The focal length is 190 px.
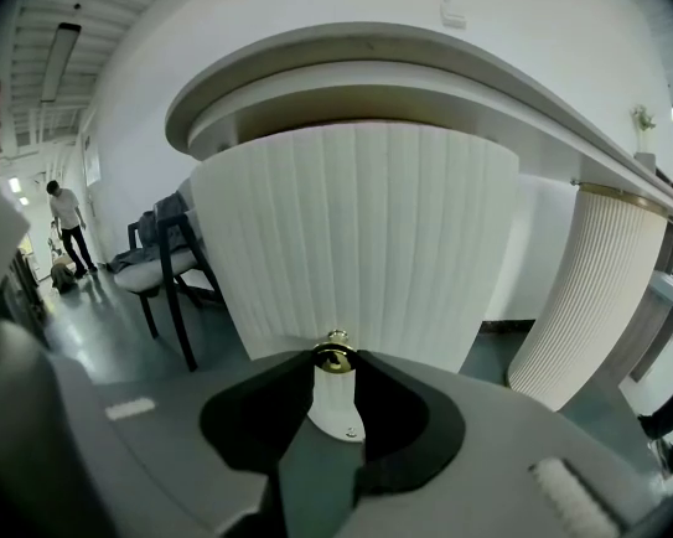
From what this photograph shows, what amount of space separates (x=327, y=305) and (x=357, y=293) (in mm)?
19

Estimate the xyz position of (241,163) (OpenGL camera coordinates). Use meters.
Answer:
(-0.055, 0.060, -0.090)

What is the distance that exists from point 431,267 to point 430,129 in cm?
7.2

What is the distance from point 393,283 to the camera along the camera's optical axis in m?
0.10

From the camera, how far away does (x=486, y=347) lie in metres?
0.70

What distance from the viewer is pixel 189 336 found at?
0.82 metres

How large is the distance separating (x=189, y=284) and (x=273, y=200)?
137.9 centimetres

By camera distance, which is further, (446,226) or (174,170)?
(174,170)

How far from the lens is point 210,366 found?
0.68 metres

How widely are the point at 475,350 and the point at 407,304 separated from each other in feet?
2.98

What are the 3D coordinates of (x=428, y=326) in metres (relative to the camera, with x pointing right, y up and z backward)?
(0.061, -0.039, -0.115)

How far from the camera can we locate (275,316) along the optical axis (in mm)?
122

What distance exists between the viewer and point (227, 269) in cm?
12.2

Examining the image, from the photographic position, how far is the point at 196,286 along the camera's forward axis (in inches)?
41.81

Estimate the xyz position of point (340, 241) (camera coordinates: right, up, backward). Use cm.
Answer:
(0.2, 1.4, -9.5)

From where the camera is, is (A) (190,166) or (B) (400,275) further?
(A) (190,166)

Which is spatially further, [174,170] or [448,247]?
[174,170]

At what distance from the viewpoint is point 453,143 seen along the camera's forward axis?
2.84 inches

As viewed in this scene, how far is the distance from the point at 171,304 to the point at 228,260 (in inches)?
27.11

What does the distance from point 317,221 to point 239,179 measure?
0.177 ft

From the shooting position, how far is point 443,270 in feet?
0.33
